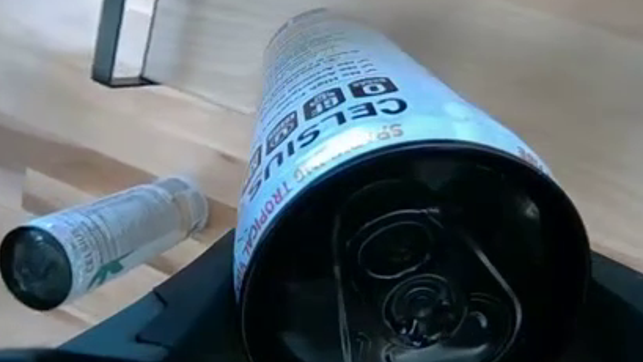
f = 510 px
Q1. Compared with the point at 475,2, is the point at 404,117 closer to the camera? True or false?
A1. True

Q2. Distance of the point at 304,115 from the lens? Answer in a sentence.
A2. It's about 0.092 m away.

Q3. i need the depth for the point at 540,132
Tell me briefly.
A3. Somewhere near 0.220 m.

Q4. Depth-wise, which is further back, the point at 613,180 or the point at 319,118? Tell me briefly.
A4. The point at 613,180, I'd say.

Q5. Where along the depth axis is the point at 568,180, counting from the camera? Answer in a sentence.
A5. It's 0.220 m away.

Q6. how far apart the point at 475,2 and the point at 540,132
Tell me briefly.
A6. approx 0.065 m

Q7. The point at 304,115 from the point at 613,180, distance? Tell me briefly.
A7. About 0.180 m apart.

